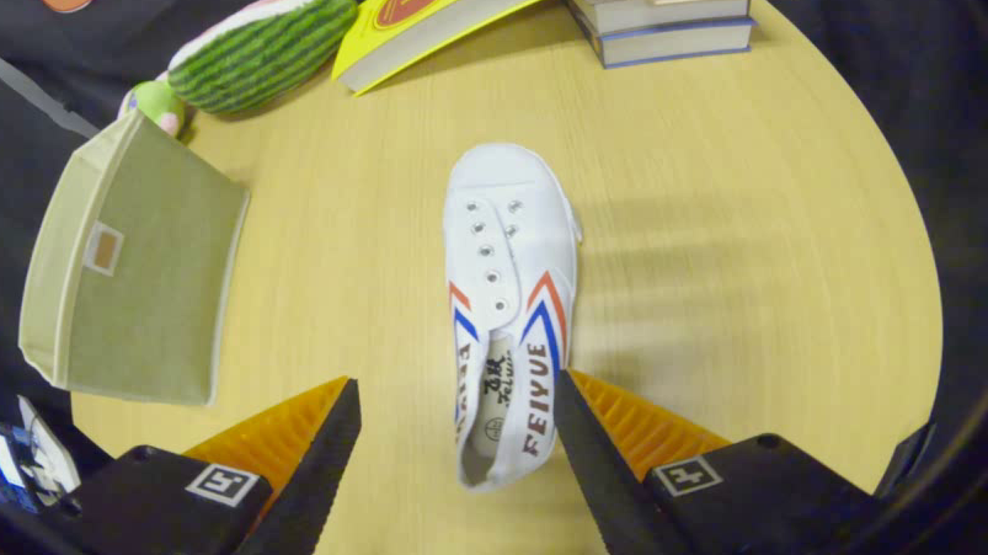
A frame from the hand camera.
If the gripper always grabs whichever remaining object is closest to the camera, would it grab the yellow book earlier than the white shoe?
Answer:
no
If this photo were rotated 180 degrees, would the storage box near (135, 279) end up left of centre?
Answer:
no
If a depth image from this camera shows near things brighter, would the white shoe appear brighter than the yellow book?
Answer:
yes
